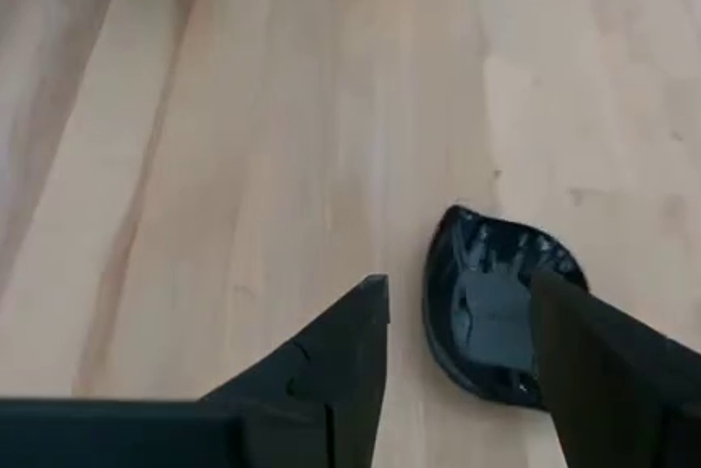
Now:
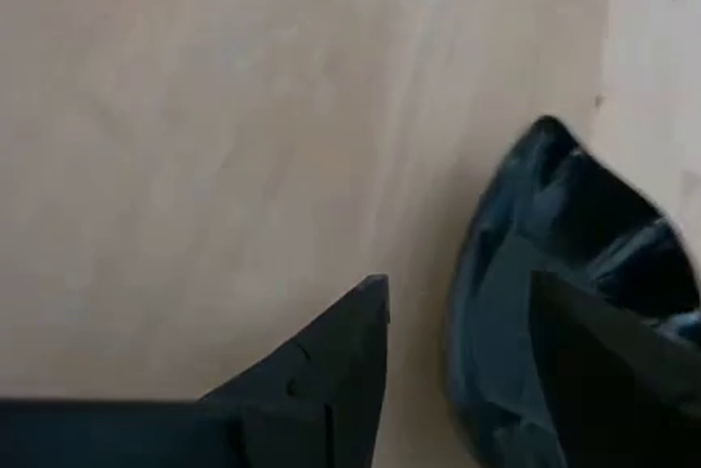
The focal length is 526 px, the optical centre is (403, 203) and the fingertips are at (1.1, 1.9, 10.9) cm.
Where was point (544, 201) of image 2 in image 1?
[472, 259]
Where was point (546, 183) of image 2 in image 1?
[469, 249]
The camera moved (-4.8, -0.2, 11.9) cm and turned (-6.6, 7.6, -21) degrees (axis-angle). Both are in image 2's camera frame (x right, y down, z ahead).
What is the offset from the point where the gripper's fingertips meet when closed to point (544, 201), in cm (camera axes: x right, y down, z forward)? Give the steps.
In image 1: (472, 259)
Lens distortion: small
Without the rotation = (472, 259) rotated by (6.6, -7.6, 21) degrees = (390, 207)
Disparity in x = 390 - 544 = -154 px
Pixels from centre = 390 - 403 = -13 px
Depth = (focal length * move right - pixels from centre * move ahead) / disparity = (526 * (-4.8) - (-13) * 11.9) / (-154) = (-2524.8 - (-154.7)) / (-154) = -2370.1 / (-154) = 15.4 cm
Right of the camera = (x - centre x) * depth / focal length = (544 - 403) * 15.4 / 526 = 4.1 cm
Down from the camera = (y - centre y) * depth / focal length = (201 - 203) * 15.4 / 526 = -0.1 cm
Offset = (right, down, depth) - fingertips = (4.1, -0.1, 15.4) - (1.1, 1.9, 10.9) = (3.0, -2.0, 4.5) cm
Would closing now pinch that exact spot? no
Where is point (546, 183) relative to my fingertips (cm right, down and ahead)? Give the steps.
In image 1: (469, 249)
Lens distortion: small
Without the rotation = (469, 249) rotated by (6.6, -7.6, 21) degrees = (391, 197)
Disparity in x = 391 - 546 = -155 px
Pixels from centre = 391 - 403 = -12 px
Depth = (focal length * move right - pixels from centre * move ahead) / disparity = (526 * (-4.8) - (-12) * 11.9) / (-155) = (-2524.8 - (-142.8)) / (-155) = -2382 / (-155) = 15.4 cm
Right of the camera = (x - centre x) * depth / focal length = (546 - 403) * 15.4 / 526 = 4.2 cm
Down from the camera = (y - centre y) * depth / focal length = (183 - 203) * 15.4 / 526 = -0.6 cm
Offset = (right, down, depth) - fingertips = (4.2, -0.6, 15.4) - (1.1, 1.9, 10.9) = (3.1, -2.5, 4.5) cm
Would closing now pinch that exact spot? no
